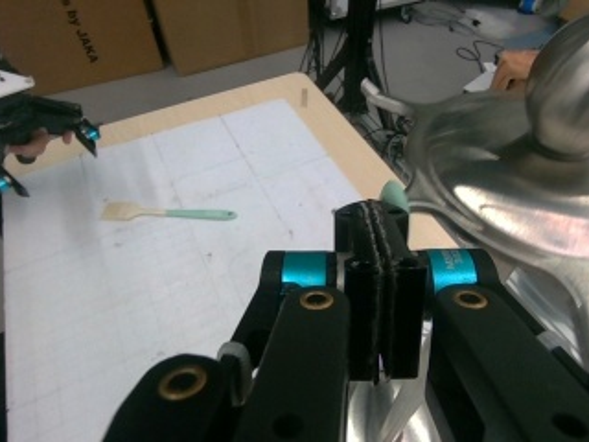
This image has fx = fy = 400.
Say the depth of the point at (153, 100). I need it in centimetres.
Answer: 190.1 cm
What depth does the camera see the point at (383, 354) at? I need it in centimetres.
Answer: 8.5 cm
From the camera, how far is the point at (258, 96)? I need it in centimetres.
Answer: 82.9 cm
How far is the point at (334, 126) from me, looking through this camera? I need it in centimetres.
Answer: 75.8 cm
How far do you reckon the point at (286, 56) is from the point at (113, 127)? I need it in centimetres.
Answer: 152.5 cm
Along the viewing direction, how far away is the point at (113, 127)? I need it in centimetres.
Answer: 78.9 cm
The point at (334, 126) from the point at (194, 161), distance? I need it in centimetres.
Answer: 26.5 cm
